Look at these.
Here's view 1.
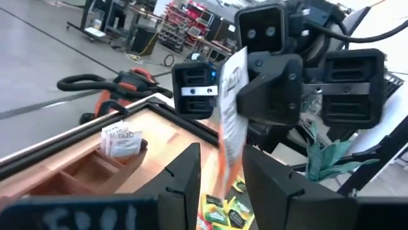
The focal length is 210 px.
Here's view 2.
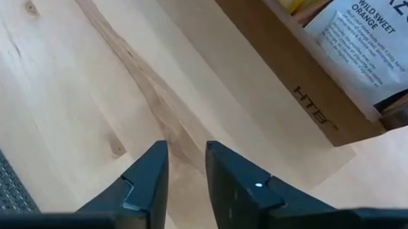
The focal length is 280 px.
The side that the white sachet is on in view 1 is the left.
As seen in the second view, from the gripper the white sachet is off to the right.
